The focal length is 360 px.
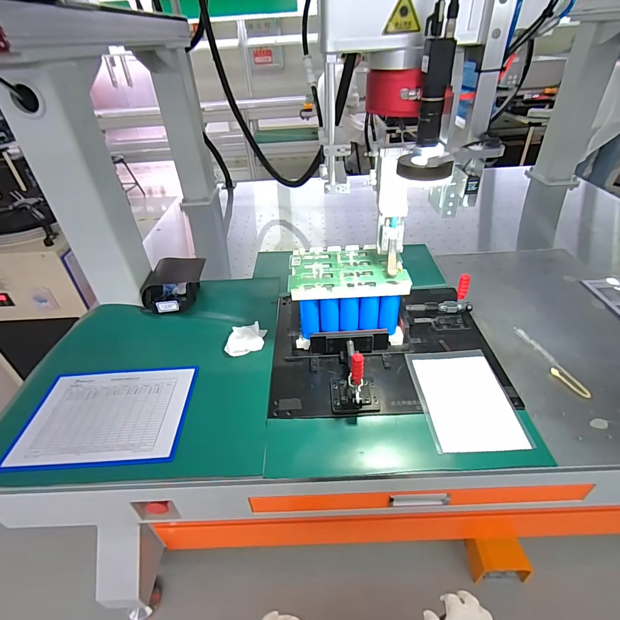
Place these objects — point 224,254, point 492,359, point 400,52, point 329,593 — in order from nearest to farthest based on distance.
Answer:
point 400,52 → point 492,359 → point 329,593 → point 224,254

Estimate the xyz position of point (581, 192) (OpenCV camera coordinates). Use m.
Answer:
(1.113, -0.483, 1.476)

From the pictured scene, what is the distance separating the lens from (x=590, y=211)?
4.754 ft

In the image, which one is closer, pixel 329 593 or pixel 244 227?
pixel 329 593

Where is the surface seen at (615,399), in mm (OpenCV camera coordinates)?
(561, 164, 660)

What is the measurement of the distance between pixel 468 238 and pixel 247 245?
2.471 ft

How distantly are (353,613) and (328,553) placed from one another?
0.163 m

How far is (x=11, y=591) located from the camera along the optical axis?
1.406 m

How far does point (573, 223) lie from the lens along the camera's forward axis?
154.8cm

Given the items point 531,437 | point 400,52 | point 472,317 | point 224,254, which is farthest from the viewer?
point 224,254

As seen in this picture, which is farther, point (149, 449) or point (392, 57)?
point (149, 449)

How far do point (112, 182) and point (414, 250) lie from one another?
864mm

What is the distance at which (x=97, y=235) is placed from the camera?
32.87 inches

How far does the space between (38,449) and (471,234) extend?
1.302 m

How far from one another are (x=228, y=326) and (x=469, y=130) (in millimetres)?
634

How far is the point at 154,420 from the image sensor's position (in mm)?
682

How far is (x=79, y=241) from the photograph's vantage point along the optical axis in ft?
2.746

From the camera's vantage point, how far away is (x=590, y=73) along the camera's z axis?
4.272 ft

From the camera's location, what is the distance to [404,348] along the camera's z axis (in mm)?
790

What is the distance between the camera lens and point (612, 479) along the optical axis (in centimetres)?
64.4

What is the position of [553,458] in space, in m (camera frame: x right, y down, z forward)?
(0.397, 0.242, 0.588)

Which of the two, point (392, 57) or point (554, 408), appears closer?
point (392, 57)

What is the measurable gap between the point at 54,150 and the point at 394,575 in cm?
141.7
